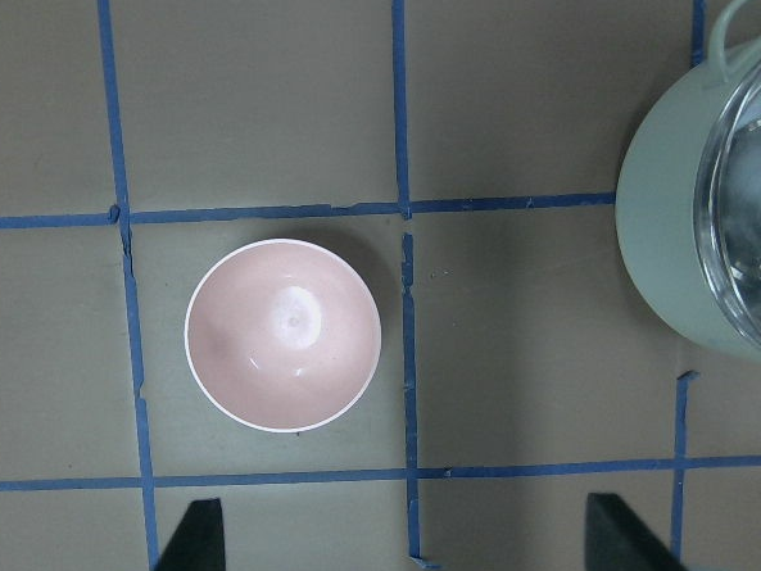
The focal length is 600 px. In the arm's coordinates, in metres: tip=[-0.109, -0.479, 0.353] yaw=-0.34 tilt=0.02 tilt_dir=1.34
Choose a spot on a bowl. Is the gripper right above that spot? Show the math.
Bowl: at (282, 329)
Going straight down, the gripper lands at: (373, 337)
Offset right in the image ≈ -0.077 m
Offset up in the image ≈ 0.002 m
Image right, in the arm's axes = (cos(yaw), sin(yaw)) = (cos(-0.34), sin(-0.34)) = (0.943, -0.333)
Image up, in the arm's axes = (-sin(yaw), cos(yaw)) = (0.333, 0.943)
Move = offset right × image right + offset up × image up = -0.077 × (0.943, -0.333) + 0.002 × (0.333, 0.943) = (-0.072, 0.028) m
Target = tip + move = (-0.109, -0.479) + (-0.072, 0.028) = (-0.181, -0.451) m
Distance to move = √((-0.072)² + 0.028²) = 0.077 m
Lined up (within 0.02 m)? 0.077 ≥ 0.02, so no
